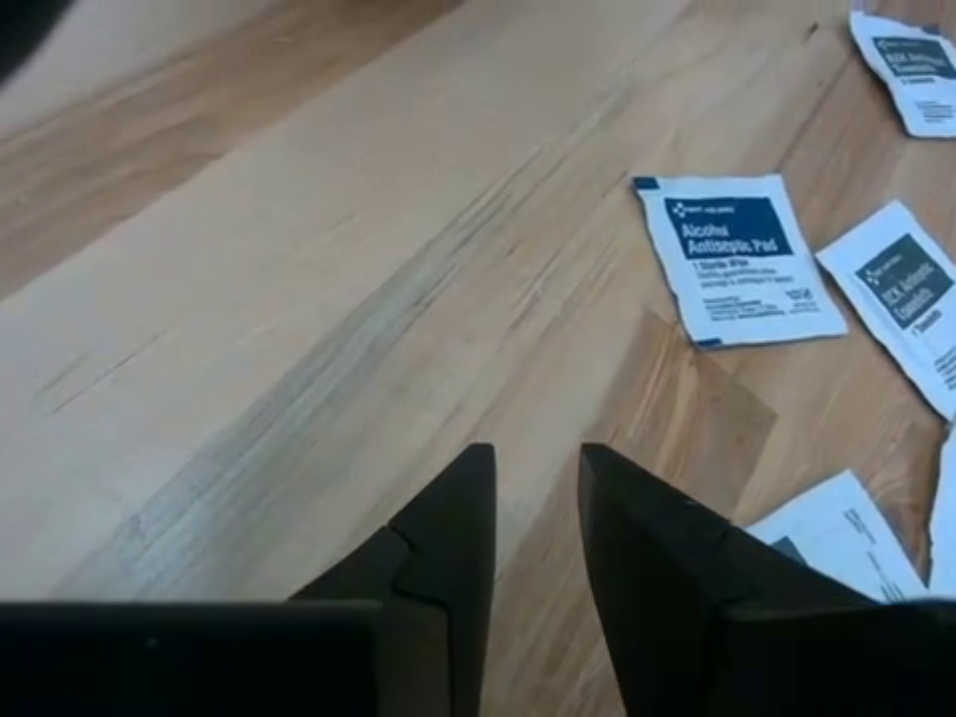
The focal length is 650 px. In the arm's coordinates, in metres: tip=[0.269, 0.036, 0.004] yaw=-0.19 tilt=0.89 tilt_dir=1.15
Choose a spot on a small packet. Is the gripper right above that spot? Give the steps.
Small packet: pixel (949, 339)
Spot straight below the gripper: (513, 503)
Offset right in the picture ≈ 0.130 m
Offset up in the picture ≈ 0.057 m
Picture right, in the arm's axes = (cos(yaw), sin(yaw)) = (cos(-0.19), sin(-0.19)) = (0.982, -0.189)
Picture up, in the arm's axes = (-sin(yaw), cos(yaw)) = (0.189, 0.982)
Move = offset right · picture right + offset up · picture up = 0.130 · (0.982, -0.189) + 0.057 · (0.189, 0.982) = (0.138, 0.031) m
New position = tip + move = (0.269, 0.036) + (0.138, 0.031) = (0.407, 0.067) m
Distance to move = √(0.138² + 0.031²) = 0.141 m
Lined up (within 0.02 m)? 0.141 ≥ 0.02, so no
